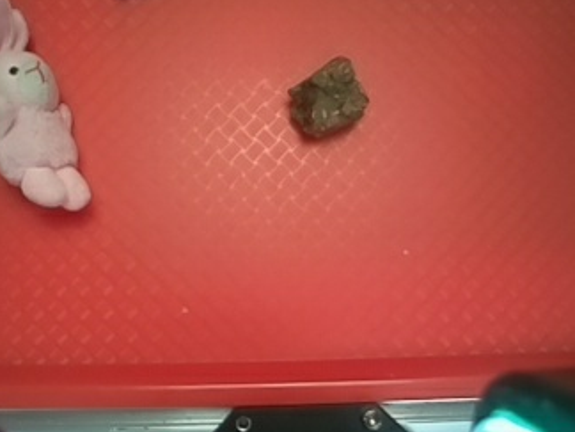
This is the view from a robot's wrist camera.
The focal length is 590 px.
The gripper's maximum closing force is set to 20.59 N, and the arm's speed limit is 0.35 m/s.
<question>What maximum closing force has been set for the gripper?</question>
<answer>20.59 N</answer>
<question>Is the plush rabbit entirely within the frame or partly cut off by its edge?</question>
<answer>Partly cut off</answer>
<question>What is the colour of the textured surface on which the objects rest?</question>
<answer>Red</answer>
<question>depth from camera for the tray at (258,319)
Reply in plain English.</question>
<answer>28.3 centimetres or so.</answer>
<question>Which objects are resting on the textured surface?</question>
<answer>A plush rabbit and a rough, rock-like lump</answer>
